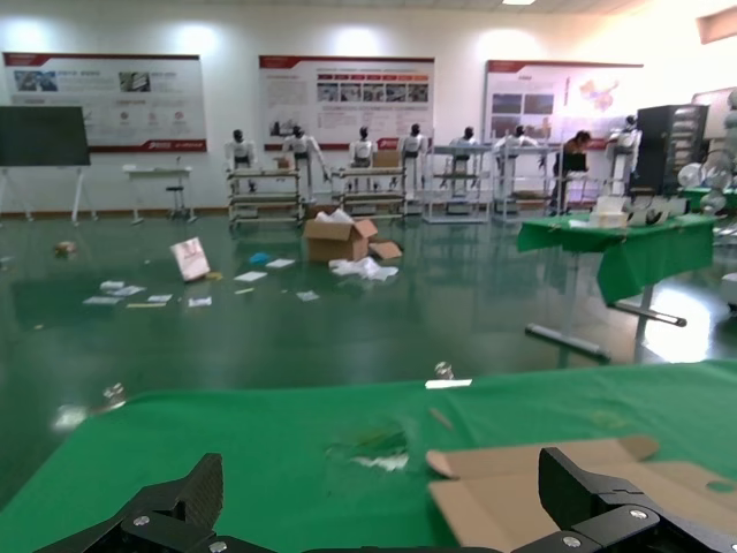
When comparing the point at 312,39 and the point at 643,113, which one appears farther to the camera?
the point at 643,113

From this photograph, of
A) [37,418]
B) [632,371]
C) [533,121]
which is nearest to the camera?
[632,371]

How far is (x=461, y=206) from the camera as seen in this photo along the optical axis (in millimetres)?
7603

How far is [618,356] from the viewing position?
2467mm

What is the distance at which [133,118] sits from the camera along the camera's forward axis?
7.217 meters

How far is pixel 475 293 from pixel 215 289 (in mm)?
2112

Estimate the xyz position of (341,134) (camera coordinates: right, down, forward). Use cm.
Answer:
(-41.2, -240.1, 774.1)

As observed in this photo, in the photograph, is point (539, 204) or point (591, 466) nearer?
point (591, 466)

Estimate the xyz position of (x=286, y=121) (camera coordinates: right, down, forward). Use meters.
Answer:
(-1.333, -2.567, 7.575)

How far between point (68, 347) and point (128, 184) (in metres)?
5.450

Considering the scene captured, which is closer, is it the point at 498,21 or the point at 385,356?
the point at 385,356

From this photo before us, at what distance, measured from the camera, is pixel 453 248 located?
5182 mm

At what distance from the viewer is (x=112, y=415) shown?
660 mm

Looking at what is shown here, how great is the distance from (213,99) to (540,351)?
678.3 cm

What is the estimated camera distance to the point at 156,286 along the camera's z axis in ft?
12.640

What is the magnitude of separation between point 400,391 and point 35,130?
25.231 feet

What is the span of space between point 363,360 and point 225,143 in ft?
20.208

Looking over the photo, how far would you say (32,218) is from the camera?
6.840 m

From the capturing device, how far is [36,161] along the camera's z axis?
642.7 cm

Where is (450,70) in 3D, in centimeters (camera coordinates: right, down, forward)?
(145.8, -347.6, 768.1)

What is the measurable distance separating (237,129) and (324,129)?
143.3 cm

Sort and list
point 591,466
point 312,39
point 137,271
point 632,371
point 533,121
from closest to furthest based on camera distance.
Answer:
point 591,466, point 632,371, point 137,271, point 312,39, point 533,121

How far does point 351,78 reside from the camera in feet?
24.708
